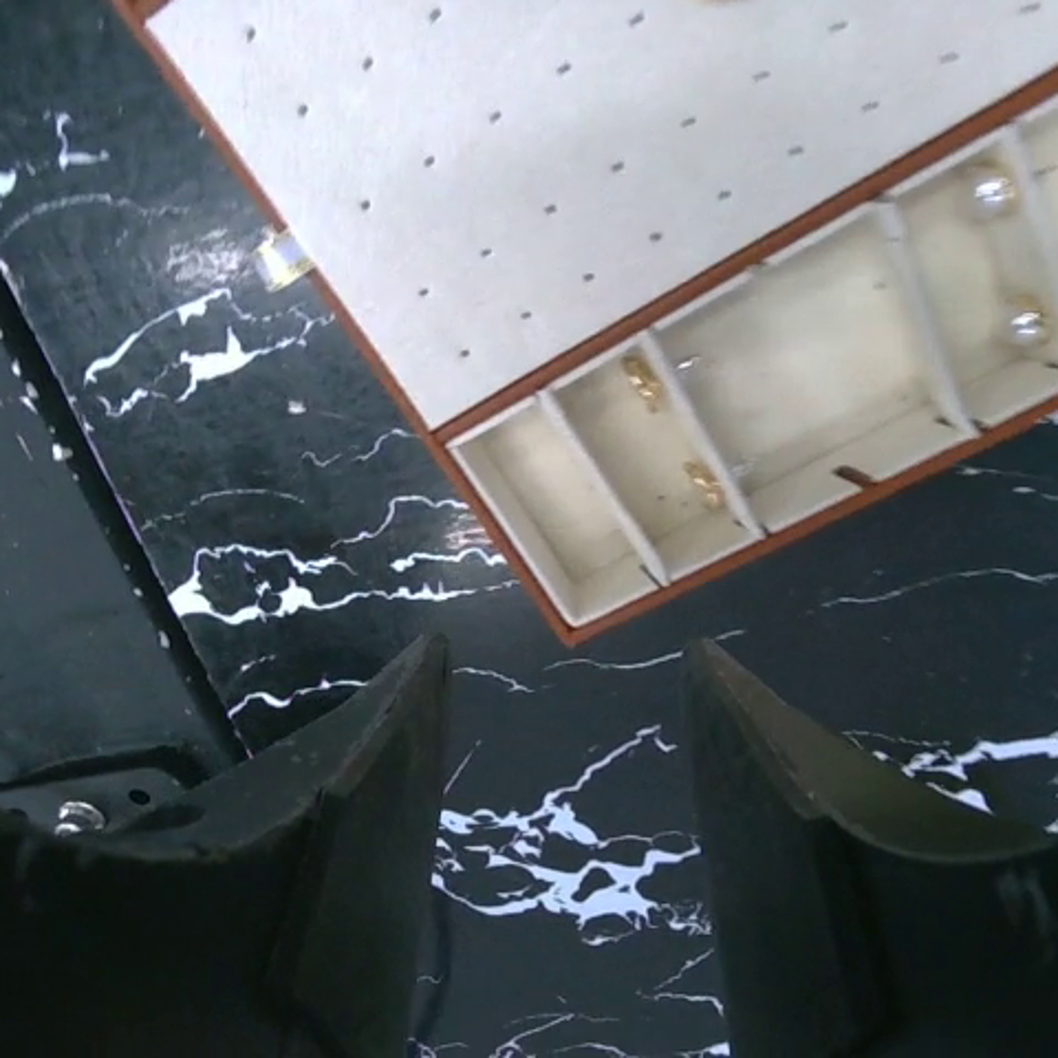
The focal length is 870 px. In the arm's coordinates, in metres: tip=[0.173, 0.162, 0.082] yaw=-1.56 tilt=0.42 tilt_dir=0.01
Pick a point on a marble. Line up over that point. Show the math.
Marble: at (1037, 629)
Where the gripper would land: (566, 499)
Error right in the picture ≈ 0.126 m
Error up in the picture ≈ -0.042 m
Picture right, in the arm's axes = (cos(yaw), sin(yaw)) = (cos(-1.56), sin(-1.56)) = (0.011, -1.000)
Picture up, in the arm's axes = (-sin(yaw), cos(yaw)) = (1.000, 0.011)
Move = error right × picture right + error up × picture up = 0.126 × (0.011, -1.000) + (-0.042) × (1.000, 0.011) = (-0.041, -0.126) m
Target = tip + move = (0.173, 0.162) + (-0.041, -0.126) = (0.132, 0.036) m
Distance to move = √((-0.041)² + (-0.126)²) = 0.133 m
Lined up to begin with (within 0.02 m)? 0.133 ≥ 0.02, so no
